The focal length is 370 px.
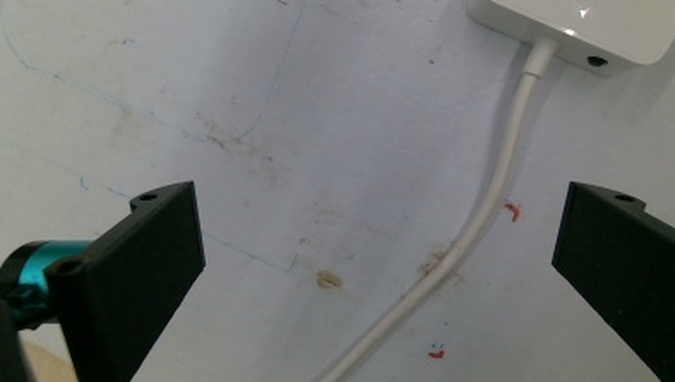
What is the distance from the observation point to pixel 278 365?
0.233 meters

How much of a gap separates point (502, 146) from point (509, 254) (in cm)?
6.1

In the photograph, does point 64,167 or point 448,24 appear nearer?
point 448,24

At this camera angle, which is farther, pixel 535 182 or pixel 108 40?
pixel 108 40

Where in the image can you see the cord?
[473, 225]

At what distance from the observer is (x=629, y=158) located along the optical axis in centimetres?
19.2

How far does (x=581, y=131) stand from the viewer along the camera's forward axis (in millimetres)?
193

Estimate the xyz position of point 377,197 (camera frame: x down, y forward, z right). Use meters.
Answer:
(0.004, 0.211, 0.023)

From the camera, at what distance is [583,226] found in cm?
9.1

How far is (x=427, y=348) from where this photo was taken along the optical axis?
21.9 cm

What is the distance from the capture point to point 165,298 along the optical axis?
8.3cm

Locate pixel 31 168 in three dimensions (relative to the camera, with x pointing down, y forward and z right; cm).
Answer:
(-1.4, 23.7, -19.5)

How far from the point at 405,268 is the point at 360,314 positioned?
39 millimetres

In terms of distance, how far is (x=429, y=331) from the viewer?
0.715ft

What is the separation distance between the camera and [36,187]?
0.782ft

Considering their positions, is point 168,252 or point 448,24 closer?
point 168,252

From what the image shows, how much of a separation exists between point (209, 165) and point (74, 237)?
0.105 metres

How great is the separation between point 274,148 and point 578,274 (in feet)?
0.534
